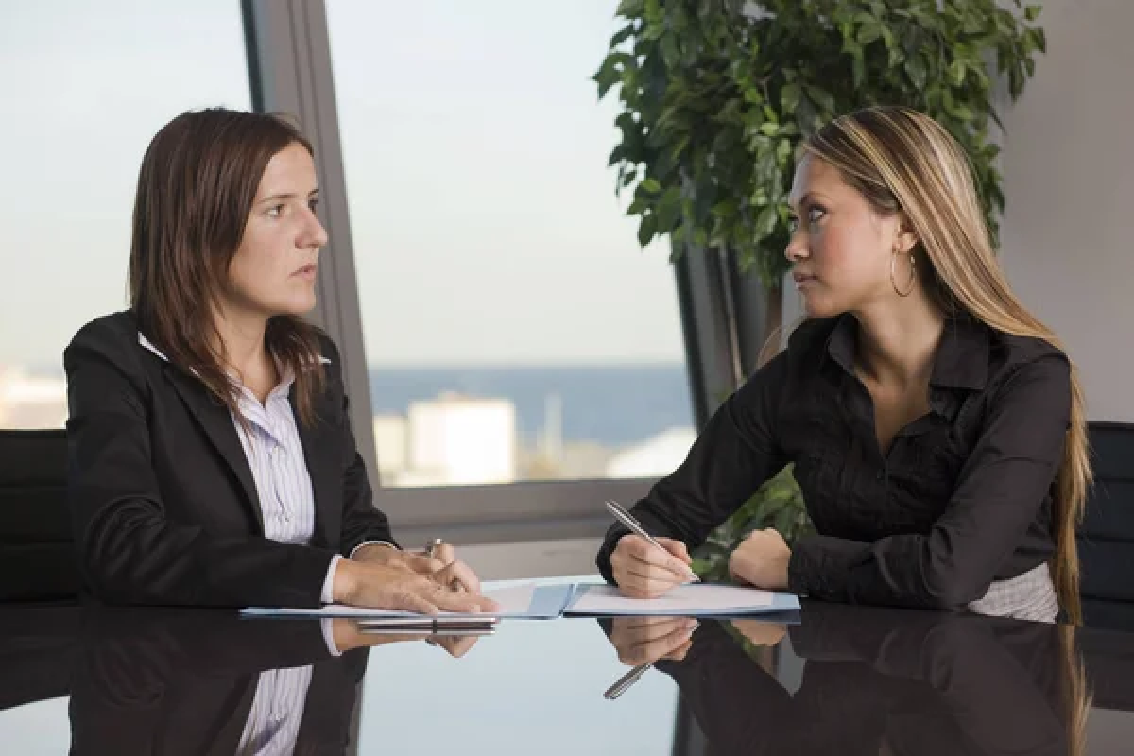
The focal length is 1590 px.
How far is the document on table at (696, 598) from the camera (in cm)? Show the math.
Endpoints: (567, 600), (799, 600)
True span ≈ 29.6 cm
Apparent span = 799 - 567 = 232 px
Depth = focal length × true span / apparent span = 1590 × 29.6 / 232 = 202.9 cm
